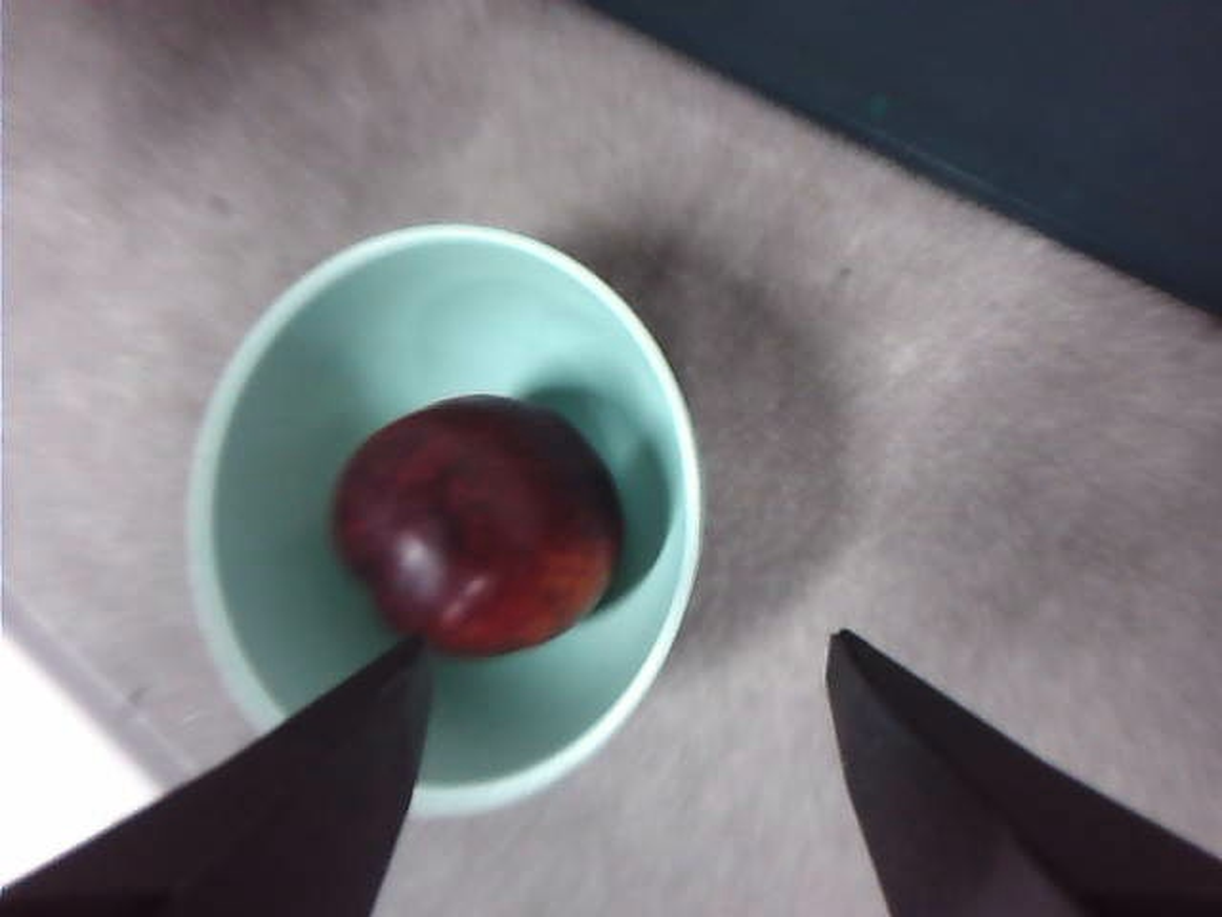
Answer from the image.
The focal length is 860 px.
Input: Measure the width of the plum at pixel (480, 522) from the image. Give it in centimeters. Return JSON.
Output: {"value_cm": 5.8}
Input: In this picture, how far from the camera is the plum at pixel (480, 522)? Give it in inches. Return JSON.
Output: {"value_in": 7.0}
